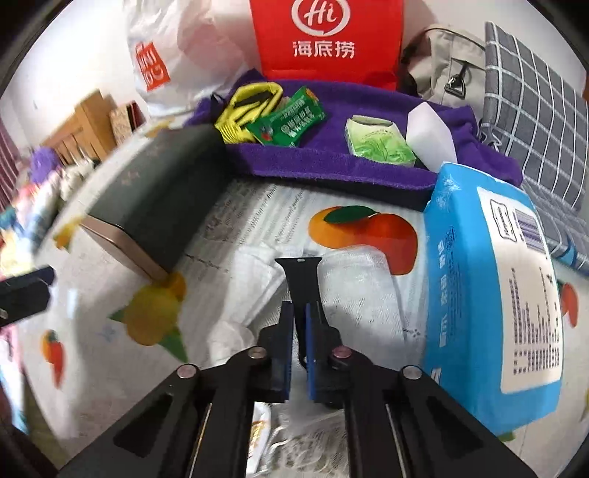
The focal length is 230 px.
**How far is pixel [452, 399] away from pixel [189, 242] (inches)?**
~7.2 in.

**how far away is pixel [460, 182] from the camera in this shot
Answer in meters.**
~0.106 m.

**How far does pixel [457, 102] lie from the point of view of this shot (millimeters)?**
~211 mm.

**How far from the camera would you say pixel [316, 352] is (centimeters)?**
~8.0 cm.

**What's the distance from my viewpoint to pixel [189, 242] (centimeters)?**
~16.2 cm.

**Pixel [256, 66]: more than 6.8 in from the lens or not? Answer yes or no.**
Yes.

